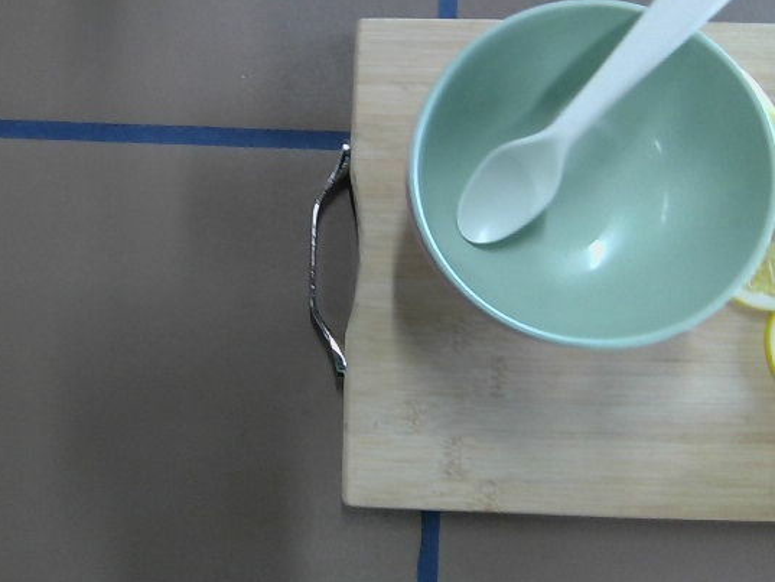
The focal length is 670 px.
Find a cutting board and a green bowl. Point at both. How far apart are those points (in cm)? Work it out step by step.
Cutting board: pixel (475, 416), depth ≈ 31.6 cm
Green bowl: pixel (654, 228), depth ≈ 28.8 cm
Gap across the image ≈ 11.3 cm
Depth gap = 31.6 − 28.8 = 2.8 cm
Straight-line distance = √(gap across the image² + depth gap²) = √(11.3² + 2.8²) = 11.6 cm
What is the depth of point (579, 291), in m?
0.286
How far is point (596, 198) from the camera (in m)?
0.304
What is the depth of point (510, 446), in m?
0.314
